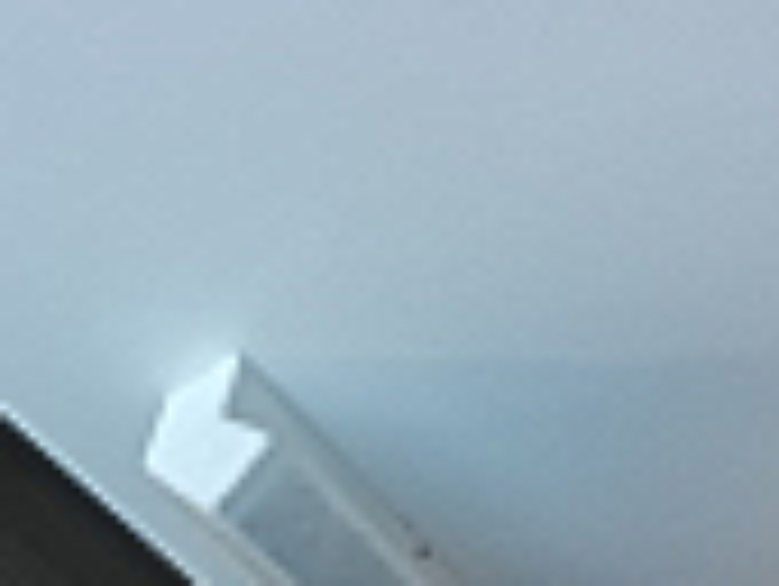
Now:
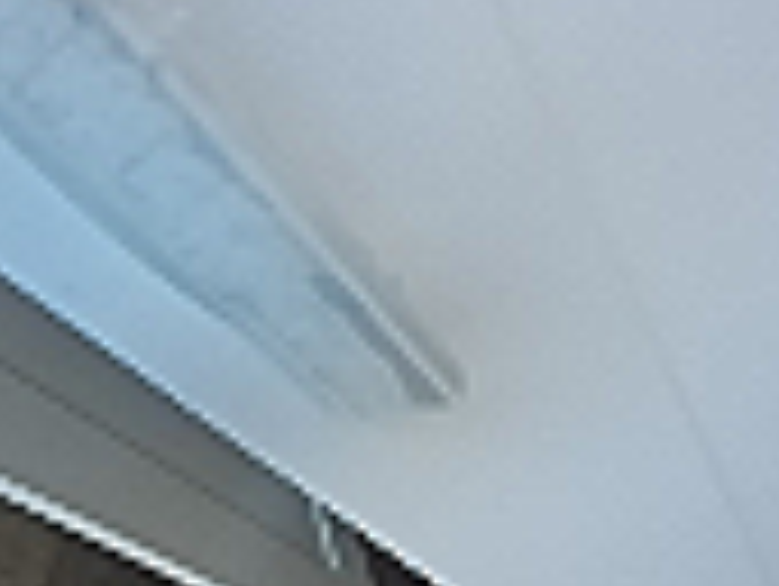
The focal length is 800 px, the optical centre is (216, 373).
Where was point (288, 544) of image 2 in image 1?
out of view
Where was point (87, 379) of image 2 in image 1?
out of view
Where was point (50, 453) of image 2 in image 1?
out of view
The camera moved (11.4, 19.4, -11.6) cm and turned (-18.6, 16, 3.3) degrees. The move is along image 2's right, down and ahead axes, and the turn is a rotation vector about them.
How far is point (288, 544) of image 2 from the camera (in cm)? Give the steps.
Match in image 1: out of view, so can't triangulate
Depth by eye ≈ 91.4 cm
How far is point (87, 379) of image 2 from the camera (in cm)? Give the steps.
Match in image 1: out of view, so can't triangulate
Depth by eye ≈ 71.9 cm
